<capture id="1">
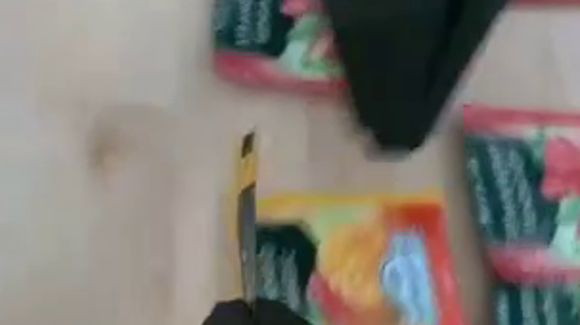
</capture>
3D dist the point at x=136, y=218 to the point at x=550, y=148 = 150 mm
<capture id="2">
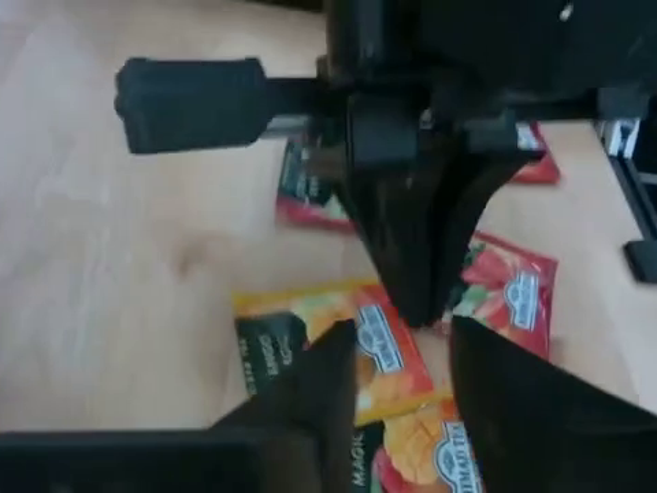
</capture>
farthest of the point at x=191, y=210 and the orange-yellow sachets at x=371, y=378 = the point at x=191, y=210
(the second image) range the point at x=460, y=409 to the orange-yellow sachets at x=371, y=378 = 89 mm
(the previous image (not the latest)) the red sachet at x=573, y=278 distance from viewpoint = 219 mm
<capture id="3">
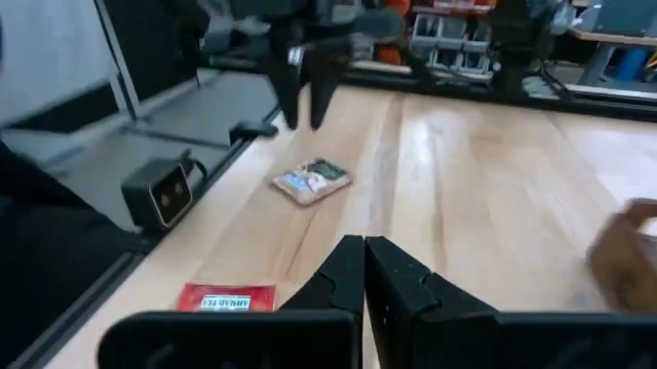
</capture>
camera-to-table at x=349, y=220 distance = 308 mm
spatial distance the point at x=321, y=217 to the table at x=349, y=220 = 26 mm
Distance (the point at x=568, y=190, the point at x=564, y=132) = 179 mm
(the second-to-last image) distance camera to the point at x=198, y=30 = 302 mm
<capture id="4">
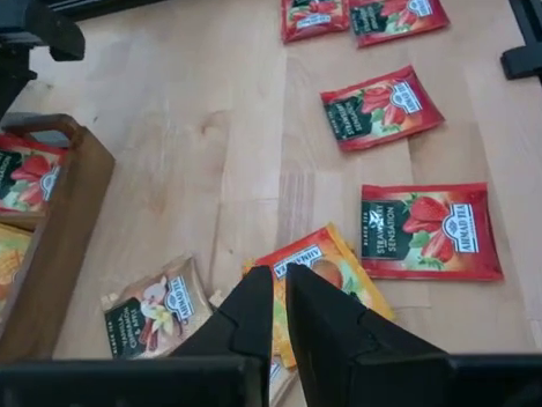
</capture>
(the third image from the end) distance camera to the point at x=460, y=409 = 94 mm
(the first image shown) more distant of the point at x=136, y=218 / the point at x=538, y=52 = the point at x=538, y=52
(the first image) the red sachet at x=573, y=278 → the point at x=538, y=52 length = 91 mm
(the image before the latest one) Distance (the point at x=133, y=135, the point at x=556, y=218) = 2426 mm
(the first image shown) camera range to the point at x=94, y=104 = 204 mm
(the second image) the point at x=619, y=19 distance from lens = 87 mm
